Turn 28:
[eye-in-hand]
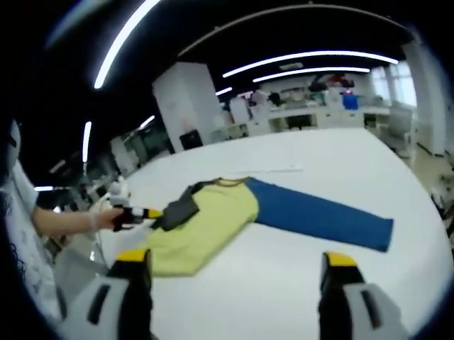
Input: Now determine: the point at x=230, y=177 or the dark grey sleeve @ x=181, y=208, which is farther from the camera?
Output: point at x=230, y=177
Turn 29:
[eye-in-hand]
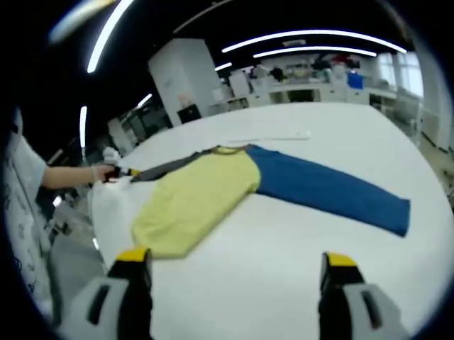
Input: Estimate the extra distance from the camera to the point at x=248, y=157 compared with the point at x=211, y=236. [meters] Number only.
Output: 0.166
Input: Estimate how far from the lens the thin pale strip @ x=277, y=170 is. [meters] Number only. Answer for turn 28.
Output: 0.516
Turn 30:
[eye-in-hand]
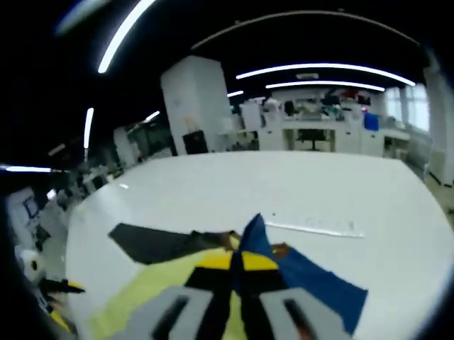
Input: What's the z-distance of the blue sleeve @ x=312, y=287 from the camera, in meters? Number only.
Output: 0.171
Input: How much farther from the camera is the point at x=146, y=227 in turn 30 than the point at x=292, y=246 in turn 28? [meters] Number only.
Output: 0.162
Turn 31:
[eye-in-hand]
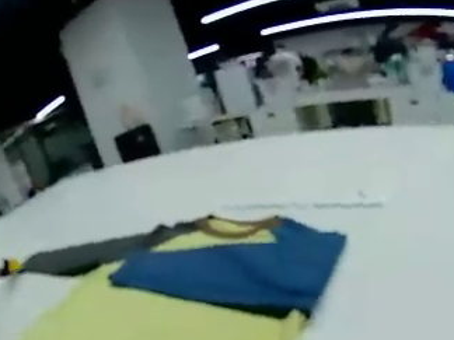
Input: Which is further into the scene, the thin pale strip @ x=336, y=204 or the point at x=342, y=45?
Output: point at x=342, y=45
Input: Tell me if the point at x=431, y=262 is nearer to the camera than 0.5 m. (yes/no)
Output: yes
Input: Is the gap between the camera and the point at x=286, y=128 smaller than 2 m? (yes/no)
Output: no
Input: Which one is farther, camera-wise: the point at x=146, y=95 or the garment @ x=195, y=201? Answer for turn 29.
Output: point at x=146, y=95
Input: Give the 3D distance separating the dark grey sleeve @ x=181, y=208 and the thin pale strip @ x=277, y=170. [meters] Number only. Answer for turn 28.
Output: 0.351
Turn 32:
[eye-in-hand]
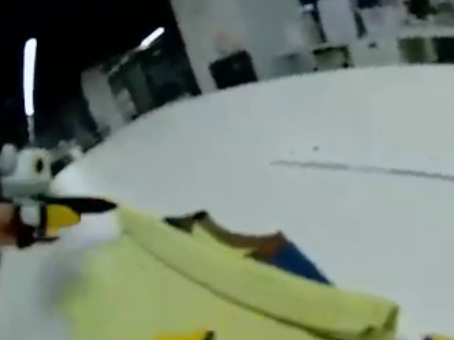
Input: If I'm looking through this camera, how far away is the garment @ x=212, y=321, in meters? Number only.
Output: 0.193
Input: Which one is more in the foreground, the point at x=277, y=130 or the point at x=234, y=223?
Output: point at x=234, y=223
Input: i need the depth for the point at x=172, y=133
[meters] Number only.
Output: 0.881
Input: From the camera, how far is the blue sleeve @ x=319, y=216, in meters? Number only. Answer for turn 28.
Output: 0.275
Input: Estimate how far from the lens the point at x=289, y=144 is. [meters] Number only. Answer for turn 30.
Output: 2.400
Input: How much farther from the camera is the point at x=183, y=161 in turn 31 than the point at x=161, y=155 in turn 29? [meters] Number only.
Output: 0.358
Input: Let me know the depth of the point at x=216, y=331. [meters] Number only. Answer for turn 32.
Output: 0.184
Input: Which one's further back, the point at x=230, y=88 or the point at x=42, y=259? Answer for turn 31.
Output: point at x=230, y=88
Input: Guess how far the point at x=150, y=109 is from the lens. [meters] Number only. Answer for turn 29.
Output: 4.220
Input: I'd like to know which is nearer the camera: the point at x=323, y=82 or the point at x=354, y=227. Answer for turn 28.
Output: point at x=354, y=227
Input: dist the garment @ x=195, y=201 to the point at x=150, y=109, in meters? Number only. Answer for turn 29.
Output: 5.536
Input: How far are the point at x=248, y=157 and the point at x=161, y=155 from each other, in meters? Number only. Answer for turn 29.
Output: 0.543
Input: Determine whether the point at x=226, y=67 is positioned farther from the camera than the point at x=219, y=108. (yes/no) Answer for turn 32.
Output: yes
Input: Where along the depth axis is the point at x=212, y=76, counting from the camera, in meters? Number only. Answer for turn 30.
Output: 2.601
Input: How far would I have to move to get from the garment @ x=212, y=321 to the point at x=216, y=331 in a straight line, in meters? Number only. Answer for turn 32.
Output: 0.010
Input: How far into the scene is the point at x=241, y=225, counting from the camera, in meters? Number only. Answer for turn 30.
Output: 0.358
